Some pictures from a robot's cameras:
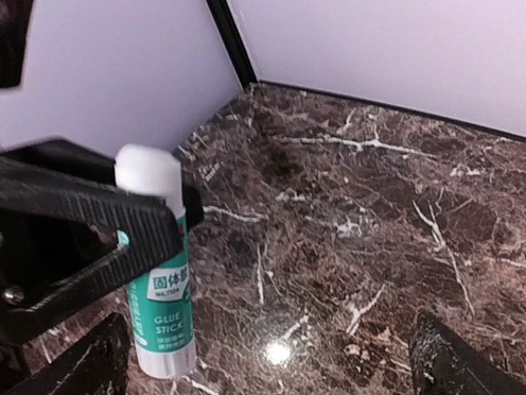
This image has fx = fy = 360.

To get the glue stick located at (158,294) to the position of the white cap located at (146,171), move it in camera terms 0.1cm left, 4.1cm up and 0.3cm back.
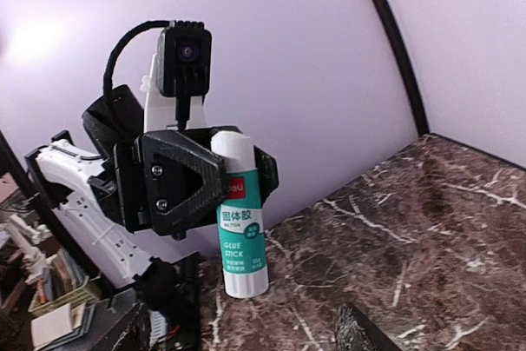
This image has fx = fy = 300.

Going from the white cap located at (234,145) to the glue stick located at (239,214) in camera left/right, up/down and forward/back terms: 0.2cm right, 3.2cm down and 0.0cm forward.
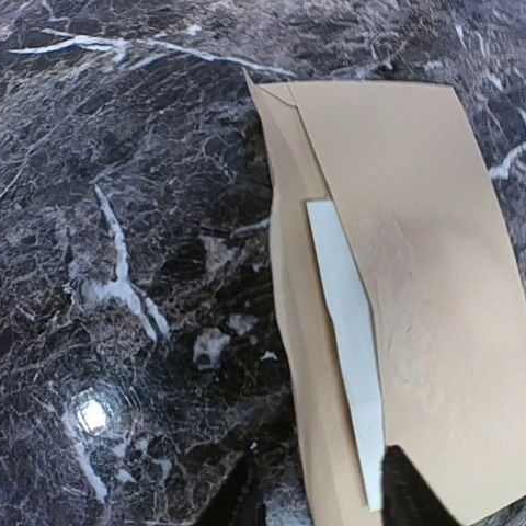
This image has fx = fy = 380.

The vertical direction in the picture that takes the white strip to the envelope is up.
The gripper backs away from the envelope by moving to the left.
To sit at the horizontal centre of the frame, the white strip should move left.
